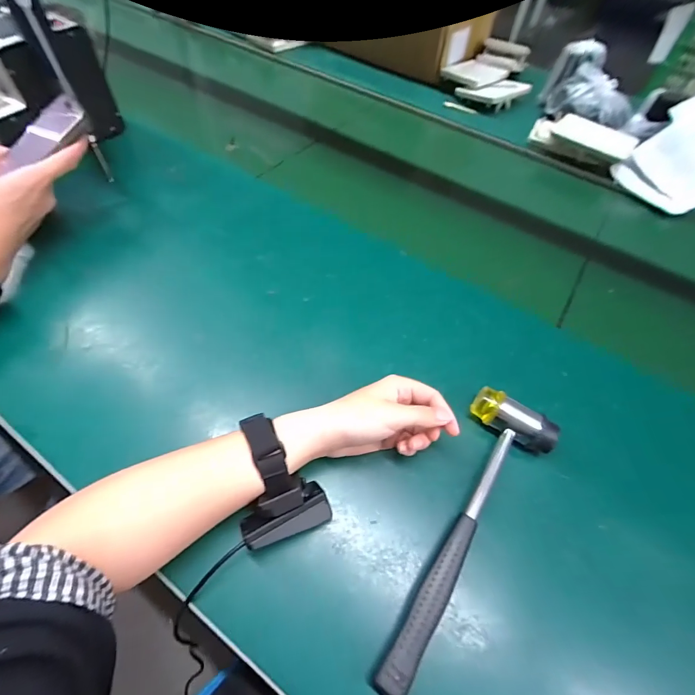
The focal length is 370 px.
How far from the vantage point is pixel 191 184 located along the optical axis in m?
0.560

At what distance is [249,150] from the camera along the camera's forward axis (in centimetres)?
63.5

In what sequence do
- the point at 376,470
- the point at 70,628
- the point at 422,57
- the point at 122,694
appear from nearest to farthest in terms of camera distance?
the point at 70,628 < the point at 376,470 < the point at 122,694 < the point at 422,57

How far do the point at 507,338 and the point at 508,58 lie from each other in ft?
2.619

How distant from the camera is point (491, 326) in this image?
0.455 metres

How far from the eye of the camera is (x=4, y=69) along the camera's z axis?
0.487 m

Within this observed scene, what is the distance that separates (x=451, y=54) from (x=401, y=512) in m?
0.946

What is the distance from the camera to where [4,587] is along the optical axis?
0.204 m

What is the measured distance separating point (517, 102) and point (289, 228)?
70.3cm

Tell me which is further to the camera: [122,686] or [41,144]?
[122,686]

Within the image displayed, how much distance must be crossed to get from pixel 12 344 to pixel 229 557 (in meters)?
0.341

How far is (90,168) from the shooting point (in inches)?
21.50

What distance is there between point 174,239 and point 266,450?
14.11 inches

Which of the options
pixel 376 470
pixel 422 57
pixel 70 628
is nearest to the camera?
pixel 70 628

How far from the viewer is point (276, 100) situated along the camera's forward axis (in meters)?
0.982

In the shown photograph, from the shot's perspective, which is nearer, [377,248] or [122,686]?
[377,248]

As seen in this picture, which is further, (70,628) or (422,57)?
(422,57)

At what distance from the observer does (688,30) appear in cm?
124.9

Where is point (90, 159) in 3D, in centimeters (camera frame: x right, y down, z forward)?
(-37.7, -27.6, 54.4)

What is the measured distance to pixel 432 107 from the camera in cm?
86.2

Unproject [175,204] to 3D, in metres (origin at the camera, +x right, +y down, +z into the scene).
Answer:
(-0.246, -0.205, 0.532)

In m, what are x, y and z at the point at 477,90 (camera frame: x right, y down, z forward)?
(0.270, -0.535, 0.775)

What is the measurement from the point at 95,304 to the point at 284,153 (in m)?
0.396
